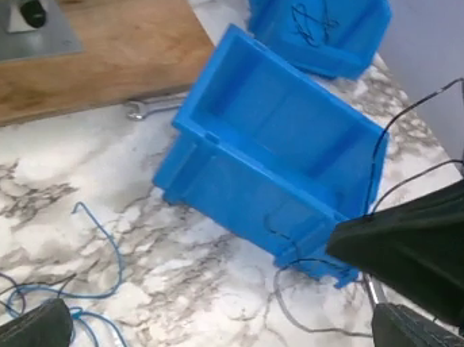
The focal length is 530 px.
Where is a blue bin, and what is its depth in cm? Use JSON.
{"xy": [272, 155], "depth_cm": 62.9}
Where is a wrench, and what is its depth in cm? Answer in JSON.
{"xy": [140, 108], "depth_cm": 56.6}
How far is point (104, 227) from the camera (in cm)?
49.4
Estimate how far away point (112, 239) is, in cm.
49.3
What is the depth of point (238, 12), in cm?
71.4
